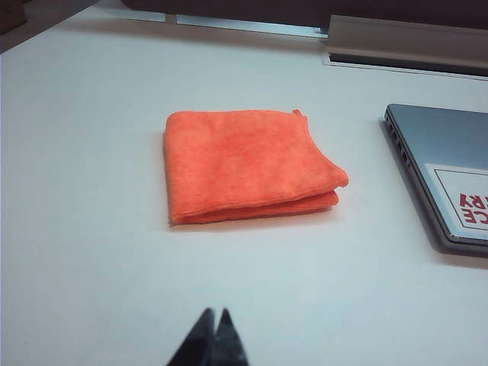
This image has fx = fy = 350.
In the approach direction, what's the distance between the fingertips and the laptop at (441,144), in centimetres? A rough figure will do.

28

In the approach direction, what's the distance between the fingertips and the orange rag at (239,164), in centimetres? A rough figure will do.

22

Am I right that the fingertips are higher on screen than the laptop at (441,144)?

no

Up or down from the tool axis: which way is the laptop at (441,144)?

down

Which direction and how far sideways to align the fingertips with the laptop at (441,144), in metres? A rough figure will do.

0.21 to the right

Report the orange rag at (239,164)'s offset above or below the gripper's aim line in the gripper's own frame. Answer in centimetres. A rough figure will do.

6 down

